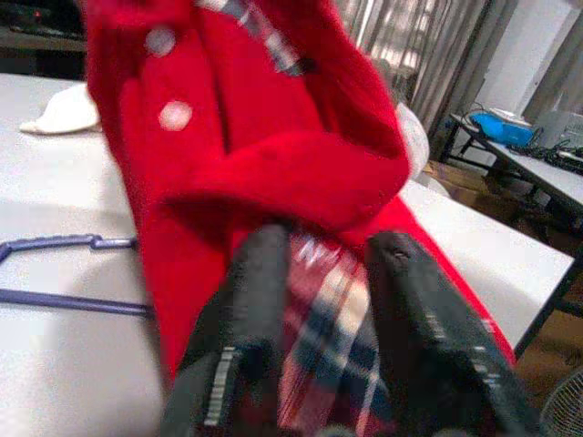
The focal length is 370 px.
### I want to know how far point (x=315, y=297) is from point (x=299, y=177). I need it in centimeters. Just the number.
4.8

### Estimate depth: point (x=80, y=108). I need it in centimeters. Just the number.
46.9

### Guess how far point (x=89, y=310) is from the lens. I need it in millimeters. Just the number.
208

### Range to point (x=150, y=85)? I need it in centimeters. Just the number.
16.0

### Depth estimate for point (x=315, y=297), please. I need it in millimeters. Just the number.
141

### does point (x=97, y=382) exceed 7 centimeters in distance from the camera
yep

